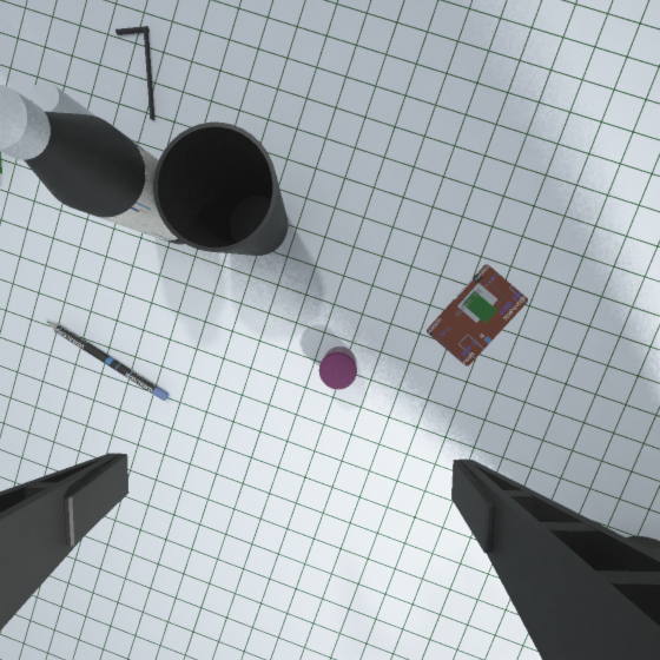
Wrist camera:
Tell me the distance between the cylinder at pixel (x=338, y=368) and the bottle at pixel (x=84, y=163). In centimetres, please. Digits only.
=> 22.2
Which is closer to the camera if you compare the pen at pixel (x=110, y=361) and the cup at pixel (x=220, y=191)?
=> cup
Is the hex key at pixel (x=147, y=59) at a shallower depth than the bottle at pixel (x=84, y=163)?
=> No.
How far is the cylinder at pixel (x=338, y=368) from where the picture was taken, in centimetres? Digits only.
=> 30.5
Find the distance between the card at pixel (x=476, y=315) and the cup at pixel (x=220, y=191). In centimetres, please. Digits only.
=> 26.1
